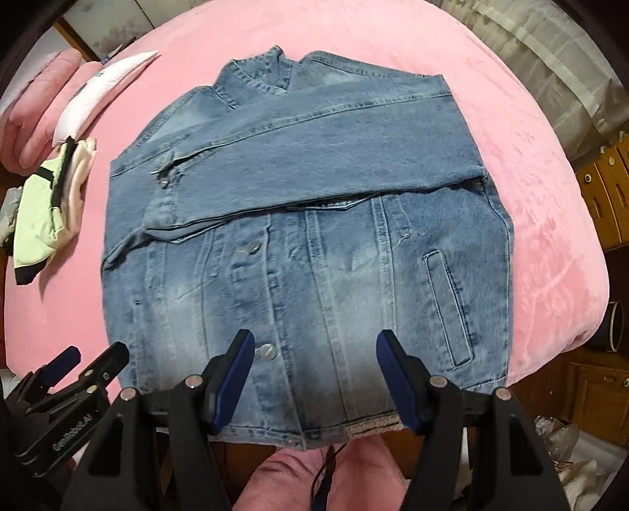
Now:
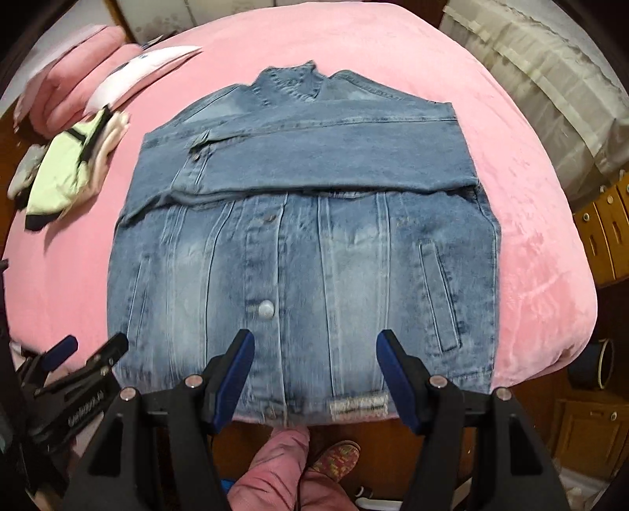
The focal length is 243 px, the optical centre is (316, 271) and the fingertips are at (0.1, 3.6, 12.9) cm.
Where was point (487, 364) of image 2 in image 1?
[500, 371]
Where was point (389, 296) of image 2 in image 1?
[397, 322]
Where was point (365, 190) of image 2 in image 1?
[357, 197]
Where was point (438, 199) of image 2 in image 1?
[443, 198]
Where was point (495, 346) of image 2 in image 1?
[508, 351]
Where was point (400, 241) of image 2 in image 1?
[404, 260]
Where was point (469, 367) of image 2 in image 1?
[482, 376]
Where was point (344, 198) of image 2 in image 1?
[334, 209]
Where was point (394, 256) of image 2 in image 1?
[399, 277]
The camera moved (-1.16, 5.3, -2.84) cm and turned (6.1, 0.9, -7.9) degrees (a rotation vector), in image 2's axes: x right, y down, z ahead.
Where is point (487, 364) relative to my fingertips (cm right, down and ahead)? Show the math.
In image 1: (500, 371)
Lens distortion: too large to triangulate
Estimated depth ≈ 22.4 cm
Right of the camera ≈ 20.6 cm
Down from the camera ≈ 11.3 cm
From the fingertips = (right, down, depth) - fingertips = (20.6, 11.3, 22.4) - (0.1, 3.6, 12.9) = (20.5, 7.7, 9.5) cm
Would the fingertips close on that exact spot? no
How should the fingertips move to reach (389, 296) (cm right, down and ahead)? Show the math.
In image 1: (397, 322)
Lens distortion: small
Without the rotation = (397, 322) rotated by (-6.1, -0.9, 7.9) degrees = (385, 360)
Shift in y = 360 - 296 = 64 px
Pixels from centre = 360 - 271 = 89 px
Depth = (focal length · move down - pixels from centre · move ahead) / shift = (243 · 5.3 - 89 · (-2.84)) / 64 = (1287.9 - (-252.76)) / 64 = 1540.66 / 64 = 24.1 cm
Right of the camera ≈ 7.5 cm
Down from the camera ≈ 2.6 cm
From the fingertips = (right, down, depth) - fingertips = (7.5, 2.6, 24.1) - (0.1, 3.6, 12.9) = (7.4, -1.0, 11.2) cm
Would the fingertips close on that exact spot? no
